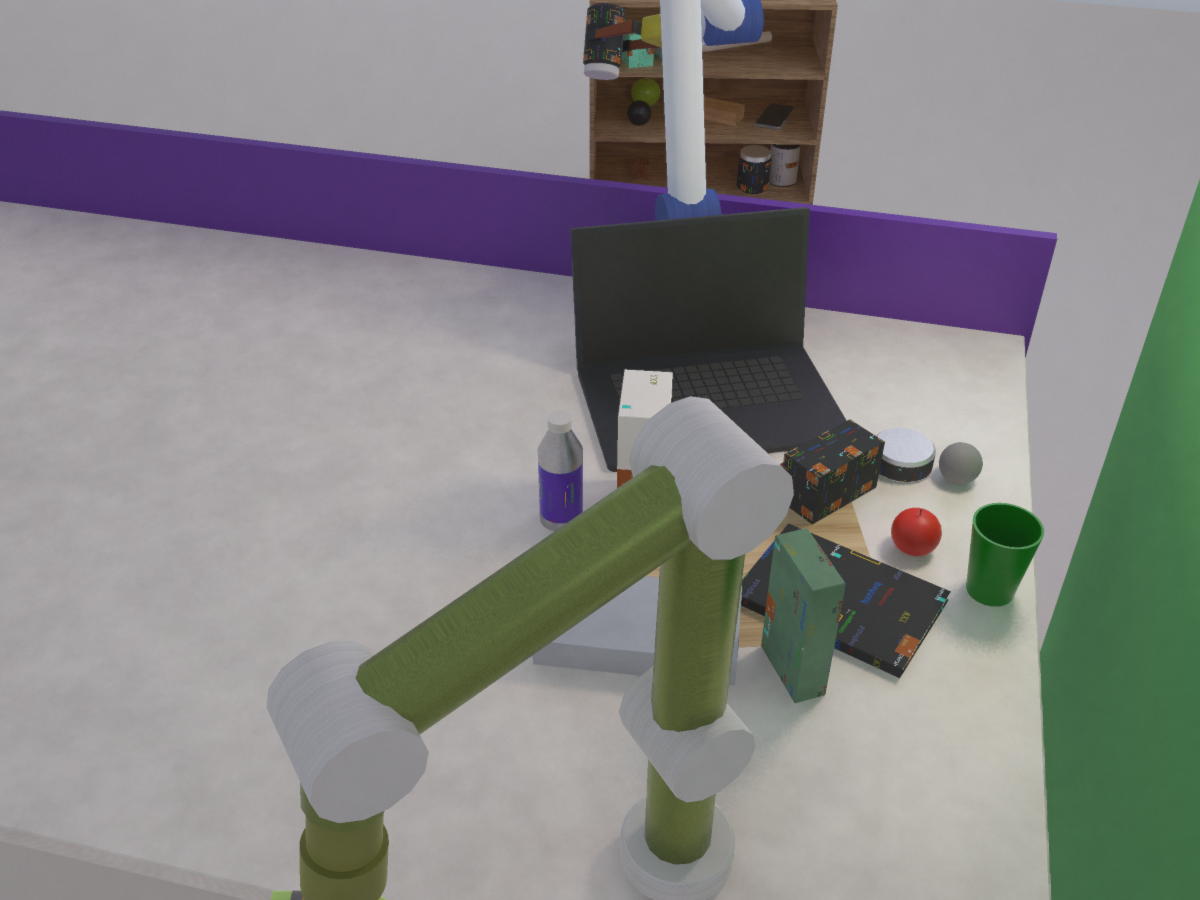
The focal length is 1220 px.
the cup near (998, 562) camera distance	142 cm
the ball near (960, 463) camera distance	161 cm
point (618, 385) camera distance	180 cm
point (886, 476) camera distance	165 cm
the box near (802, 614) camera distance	128 cm
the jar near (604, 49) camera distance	214 cm
